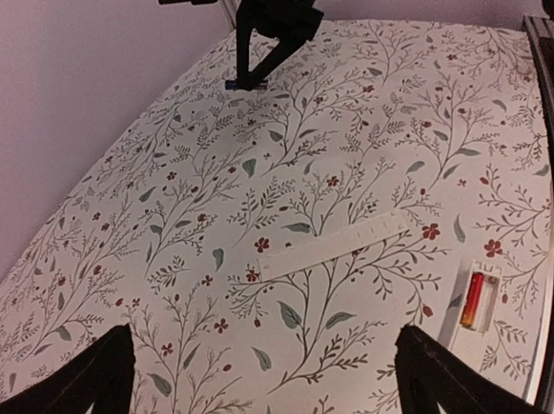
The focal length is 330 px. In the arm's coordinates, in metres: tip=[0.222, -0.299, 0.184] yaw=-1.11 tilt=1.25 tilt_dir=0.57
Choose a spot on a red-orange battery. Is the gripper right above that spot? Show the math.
Red-orange battery: pixel (469, 313)
Going straight down, the gripper lands at: (331, 400)
Error right in the picture ≈ 0.114 m
Error up in the picture ≈ 0.041 m
Picture right, in the arm's axes = (cos(yaw), sin(yaw)) = (cos(-1.11), sin(-1.11)) = (0.445, -0.896)
Picture up, in the arm's axes = (-sin(yaw), cos(yaw)) = (0.896, 0.445)
Move = error right × picture right + error up × picture up = 0.114 × (0.445, -0.896) + 0.041 × (0.896, 0.445) = (0.087, -0.084) m
New position = tip + move = (0.222, -0.299) + (0.087, -0.084) = (0.309, -0.383) m
Length of the move = √(0.087² + (-0.084)²) = 0.121 m
Lined up (within 0.02 m)? 0.121 ≥ 0.02, so no
